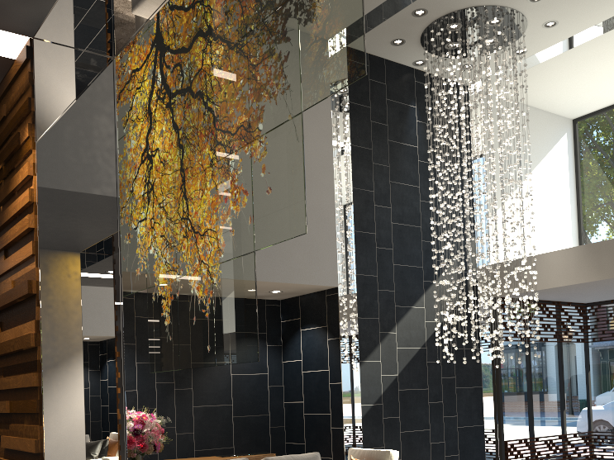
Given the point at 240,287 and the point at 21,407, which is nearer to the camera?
the point at 21,407

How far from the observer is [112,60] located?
2.90m

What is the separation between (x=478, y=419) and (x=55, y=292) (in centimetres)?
857

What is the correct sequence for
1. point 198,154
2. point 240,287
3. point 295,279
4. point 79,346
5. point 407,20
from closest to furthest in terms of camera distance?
point 79,346 → point 240,287 → point 198,154 → point 295,279 → point 407,20

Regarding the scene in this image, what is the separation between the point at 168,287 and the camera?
4.48 m

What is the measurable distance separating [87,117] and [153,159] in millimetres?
2040

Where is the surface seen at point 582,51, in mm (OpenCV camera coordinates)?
(3697, -2336, 10289)

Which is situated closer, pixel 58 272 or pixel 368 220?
pixel 58 272

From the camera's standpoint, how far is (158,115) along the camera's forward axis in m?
4.80

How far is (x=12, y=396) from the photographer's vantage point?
2717 millimetres

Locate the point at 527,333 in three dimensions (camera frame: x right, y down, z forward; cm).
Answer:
(259, 121, 833)

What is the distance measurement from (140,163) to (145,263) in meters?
0.69

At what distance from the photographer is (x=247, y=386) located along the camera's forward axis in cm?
936

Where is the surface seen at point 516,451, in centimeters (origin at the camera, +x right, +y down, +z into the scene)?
(313, 326, 1022)

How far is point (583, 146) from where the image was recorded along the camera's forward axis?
1249cm

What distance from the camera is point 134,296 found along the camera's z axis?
8.69m

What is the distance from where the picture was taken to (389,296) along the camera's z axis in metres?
9.44

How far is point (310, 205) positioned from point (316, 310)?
53.6 inches

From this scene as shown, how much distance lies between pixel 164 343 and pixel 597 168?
9.74 m

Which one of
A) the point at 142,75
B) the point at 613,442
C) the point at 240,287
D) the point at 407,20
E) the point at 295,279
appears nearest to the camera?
the point at 240,287

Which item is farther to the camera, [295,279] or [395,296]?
[395,296]

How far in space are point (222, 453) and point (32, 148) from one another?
277 inches

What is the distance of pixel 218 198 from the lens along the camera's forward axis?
4.06 meters
